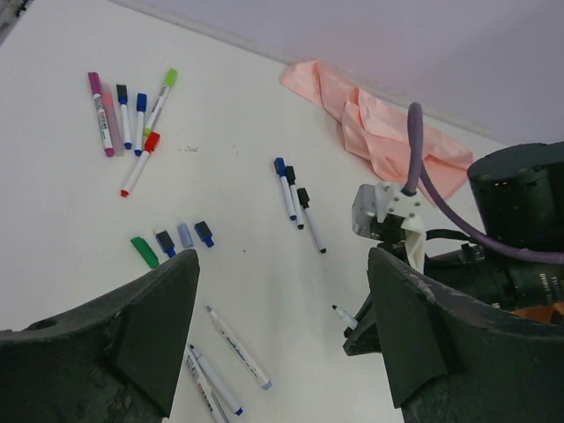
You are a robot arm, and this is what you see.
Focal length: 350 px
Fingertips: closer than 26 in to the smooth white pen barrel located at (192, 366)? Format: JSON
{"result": true}
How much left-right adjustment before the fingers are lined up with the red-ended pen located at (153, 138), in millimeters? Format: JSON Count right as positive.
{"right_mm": -176}
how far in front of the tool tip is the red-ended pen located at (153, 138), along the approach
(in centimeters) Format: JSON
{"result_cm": 29.1}
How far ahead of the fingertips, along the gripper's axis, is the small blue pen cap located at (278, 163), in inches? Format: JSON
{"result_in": 12.3}
